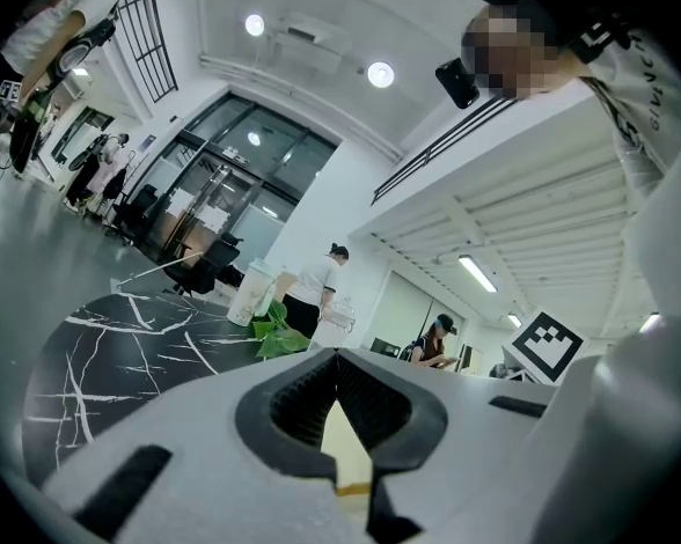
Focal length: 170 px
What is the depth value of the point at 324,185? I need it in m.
3.20
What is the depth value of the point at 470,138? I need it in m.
1.16
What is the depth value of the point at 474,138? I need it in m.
1.11
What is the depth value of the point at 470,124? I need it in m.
1.35
